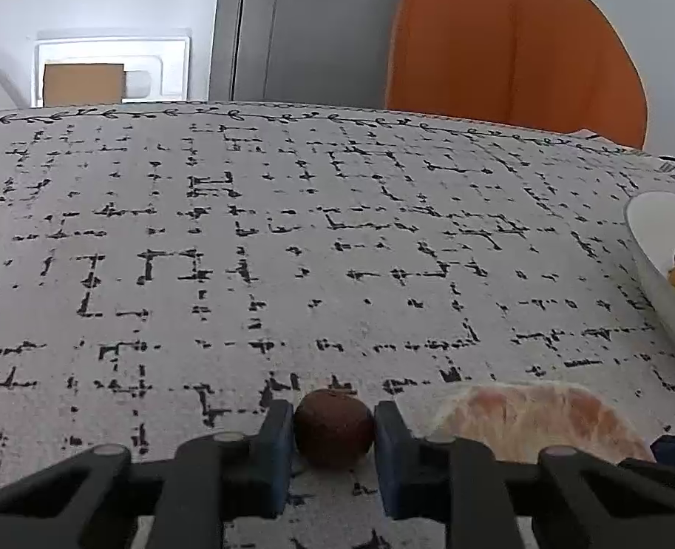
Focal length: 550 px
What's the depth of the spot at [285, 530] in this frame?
approx. 142 mm
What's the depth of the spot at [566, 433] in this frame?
approx. 165 mm
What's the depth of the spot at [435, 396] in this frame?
approx. 193 mm
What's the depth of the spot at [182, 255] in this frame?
approx. 235 mm
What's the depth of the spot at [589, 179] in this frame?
approx. 397 mm
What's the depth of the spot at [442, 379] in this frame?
approx. 200 mm
